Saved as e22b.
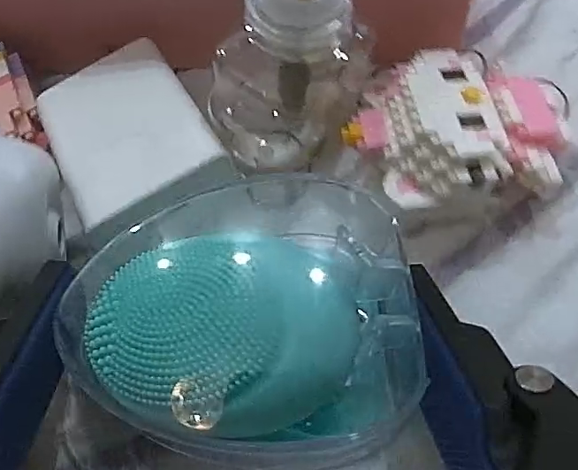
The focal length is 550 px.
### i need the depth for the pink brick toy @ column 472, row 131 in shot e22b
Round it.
12 centimeters

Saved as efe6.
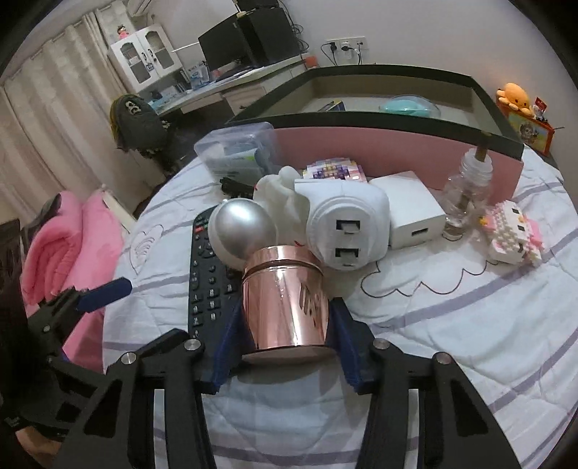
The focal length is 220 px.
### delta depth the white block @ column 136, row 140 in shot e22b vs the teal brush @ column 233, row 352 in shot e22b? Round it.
4 centimeters

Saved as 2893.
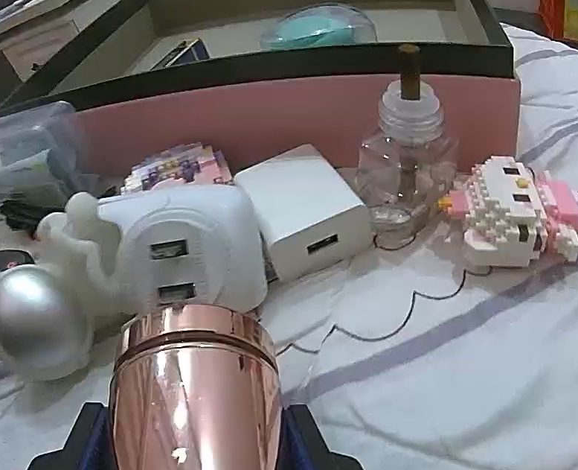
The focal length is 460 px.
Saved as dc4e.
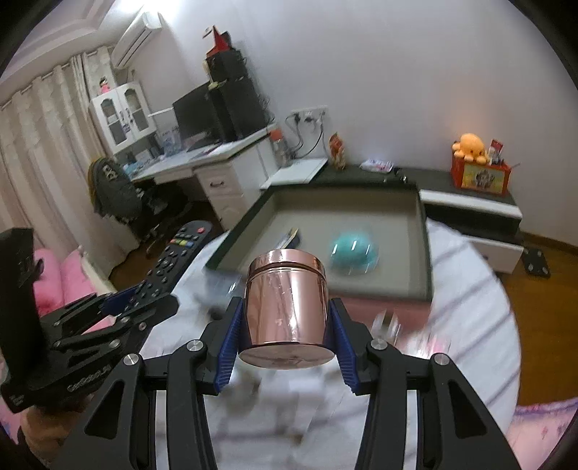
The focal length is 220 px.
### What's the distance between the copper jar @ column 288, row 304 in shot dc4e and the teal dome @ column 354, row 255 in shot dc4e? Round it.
20 centimeters

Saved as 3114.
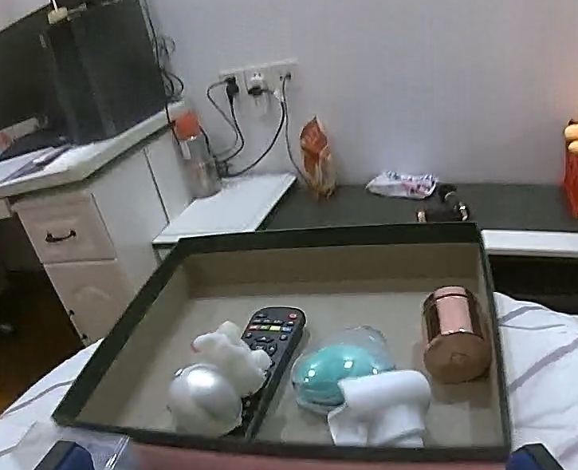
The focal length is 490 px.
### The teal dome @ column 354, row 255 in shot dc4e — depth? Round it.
27 centimeters

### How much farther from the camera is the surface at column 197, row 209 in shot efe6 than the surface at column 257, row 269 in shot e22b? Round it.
13 centimeters

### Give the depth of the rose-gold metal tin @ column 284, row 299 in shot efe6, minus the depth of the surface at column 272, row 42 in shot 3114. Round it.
-124 centimeters

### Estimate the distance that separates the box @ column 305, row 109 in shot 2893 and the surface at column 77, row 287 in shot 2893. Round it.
12 centimeters

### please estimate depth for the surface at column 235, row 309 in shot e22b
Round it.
9 centimeters

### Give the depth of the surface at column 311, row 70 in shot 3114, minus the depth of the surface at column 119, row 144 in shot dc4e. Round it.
-23 centimeters

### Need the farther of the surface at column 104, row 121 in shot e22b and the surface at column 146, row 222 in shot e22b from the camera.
The surface at column 104, row 121 in shot e22b

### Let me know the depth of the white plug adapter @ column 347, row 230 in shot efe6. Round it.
10 centimeters

